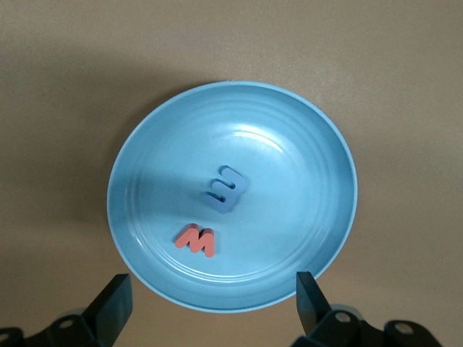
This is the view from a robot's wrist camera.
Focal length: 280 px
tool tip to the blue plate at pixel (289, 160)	0.116 metres
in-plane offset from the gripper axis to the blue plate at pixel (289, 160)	right 0.059 metres / up 0.063 metres
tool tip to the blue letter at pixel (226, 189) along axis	0.069 metres
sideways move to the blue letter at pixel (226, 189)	right 0.006 metres
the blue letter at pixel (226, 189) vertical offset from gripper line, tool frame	up 0.040 metres
